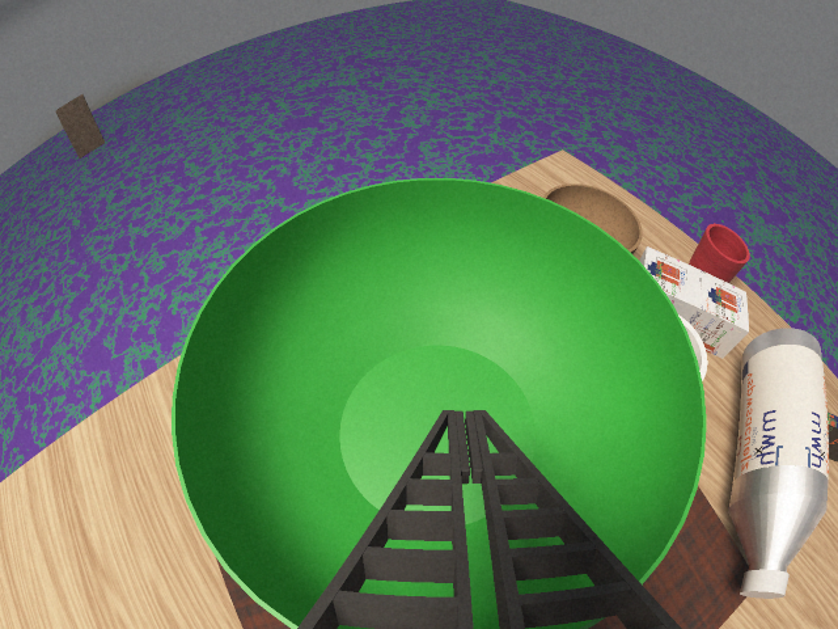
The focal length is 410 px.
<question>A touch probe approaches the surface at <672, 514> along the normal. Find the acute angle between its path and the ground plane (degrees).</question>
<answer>2°.</answer>
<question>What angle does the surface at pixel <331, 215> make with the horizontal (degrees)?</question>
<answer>88°.</answer>
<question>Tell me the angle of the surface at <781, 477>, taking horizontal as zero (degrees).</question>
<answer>44°.</answer>
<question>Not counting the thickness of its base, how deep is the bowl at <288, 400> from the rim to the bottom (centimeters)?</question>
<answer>9.1 centimetres.</answer>
